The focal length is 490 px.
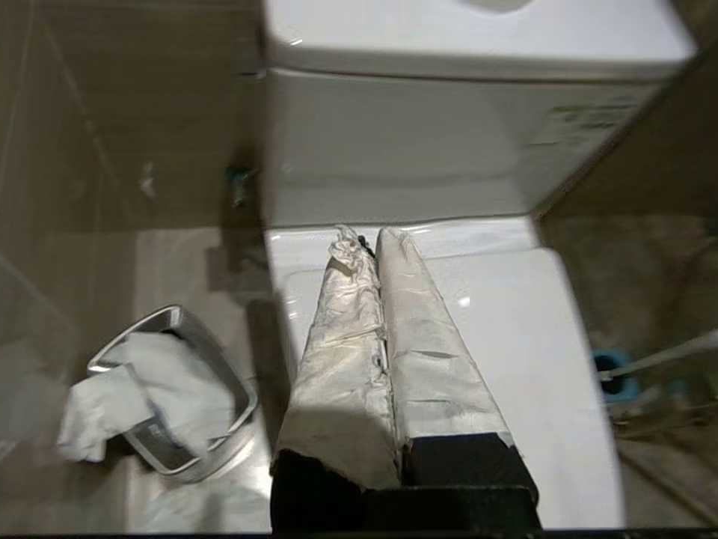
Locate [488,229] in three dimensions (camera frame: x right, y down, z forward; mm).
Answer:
(191, -59, 735)

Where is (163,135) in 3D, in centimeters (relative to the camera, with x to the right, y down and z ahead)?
(-34.0, -23.2, 81.6)

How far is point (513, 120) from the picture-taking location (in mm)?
523

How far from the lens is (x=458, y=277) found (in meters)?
0.67

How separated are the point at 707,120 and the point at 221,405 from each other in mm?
998

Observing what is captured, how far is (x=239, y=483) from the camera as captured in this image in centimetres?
91.2

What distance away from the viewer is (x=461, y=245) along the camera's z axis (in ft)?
2.34

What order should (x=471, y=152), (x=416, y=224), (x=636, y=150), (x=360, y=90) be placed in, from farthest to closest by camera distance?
(x=636, y=150) → (x=416, y=224) → (x=471, y=152) → (x=360, y=90)

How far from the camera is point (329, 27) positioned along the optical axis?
0.41 m

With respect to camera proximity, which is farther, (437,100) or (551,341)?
(551,341)

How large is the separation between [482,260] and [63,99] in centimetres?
62.8

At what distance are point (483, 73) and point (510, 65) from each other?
0.02 m

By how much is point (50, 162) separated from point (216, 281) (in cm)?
52.7

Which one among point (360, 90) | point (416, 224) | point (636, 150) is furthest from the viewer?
point (636, 150)

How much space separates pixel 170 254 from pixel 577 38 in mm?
919

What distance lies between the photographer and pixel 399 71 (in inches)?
17.14

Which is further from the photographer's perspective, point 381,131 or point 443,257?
point 443,257

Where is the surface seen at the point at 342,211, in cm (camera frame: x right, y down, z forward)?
(-2.4, -7.7, 65.1)

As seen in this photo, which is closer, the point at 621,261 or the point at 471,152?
the point at 471,152

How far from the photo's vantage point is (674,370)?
868 millimetres

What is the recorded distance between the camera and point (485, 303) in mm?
659

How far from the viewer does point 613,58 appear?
1.545ft

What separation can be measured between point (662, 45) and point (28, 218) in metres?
0.69
